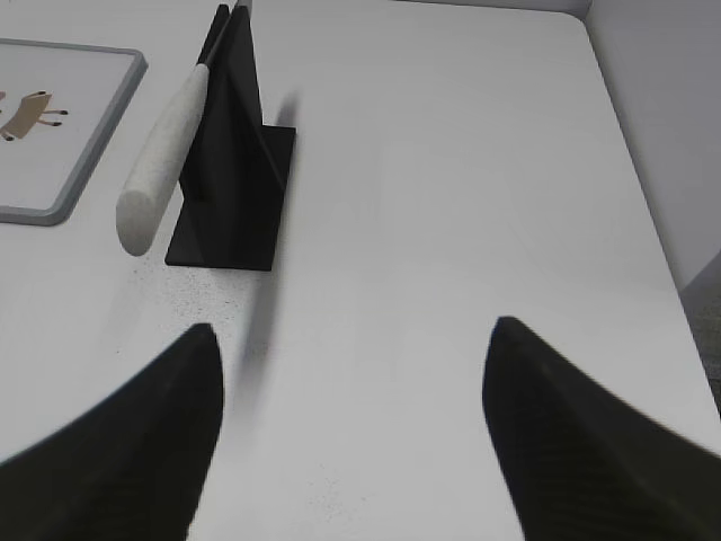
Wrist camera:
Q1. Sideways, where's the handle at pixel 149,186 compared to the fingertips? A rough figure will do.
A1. That's 9cm to the left.

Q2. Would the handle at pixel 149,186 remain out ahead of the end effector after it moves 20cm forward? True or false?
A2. false

